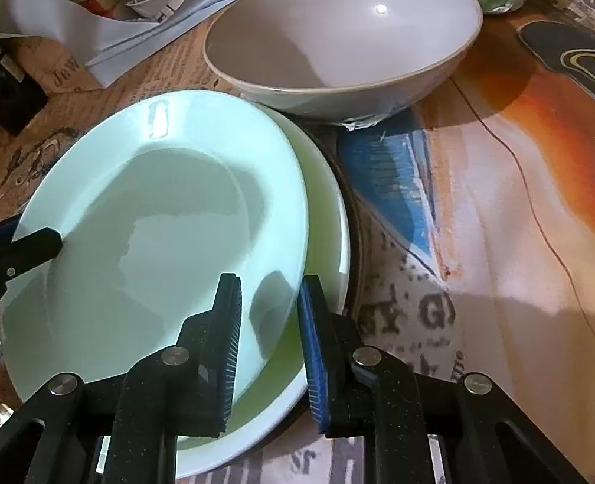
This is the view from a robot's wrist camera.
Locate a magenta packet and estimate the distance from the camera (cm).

no magenta packet in this image

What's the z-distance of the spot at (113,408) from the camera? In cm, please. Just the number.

6.6

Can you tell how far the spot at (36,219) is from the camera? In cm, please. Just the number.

16.6

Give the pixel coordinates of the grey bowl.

(346,42)

